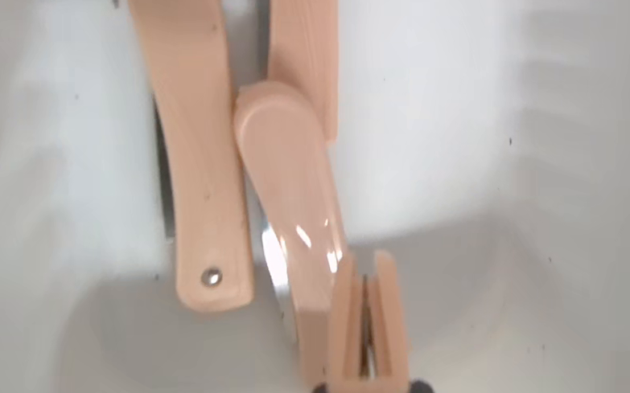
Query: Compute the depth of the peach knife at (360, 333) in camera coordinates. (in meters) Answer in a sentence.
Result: Looking through the camera, the peach knife at (360, 333) is about 0.099 meters away.
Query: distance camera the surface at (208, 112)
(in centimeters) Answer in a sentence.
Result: Seen from the camera, the surface at (208, 112) lies at a depth of 14.4 centimeters.
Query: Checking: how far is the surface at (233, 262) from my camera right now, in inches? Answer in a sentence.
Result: The distance from the camera to the surface at (233, 262) is 6.2 inches.
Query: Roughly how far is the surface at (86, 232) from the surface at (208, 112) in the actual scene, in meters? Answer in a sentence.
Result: Going straight from the surface at (86, 232) to the surface at (208, 112) covers 0.044 meters.
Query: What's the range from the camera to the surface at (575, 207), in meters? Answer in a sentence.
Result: The distance from the camera to the surface at (575, 207) is 0.158 meters.
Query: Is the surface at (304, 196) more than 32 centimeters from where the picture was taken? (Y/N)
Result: N
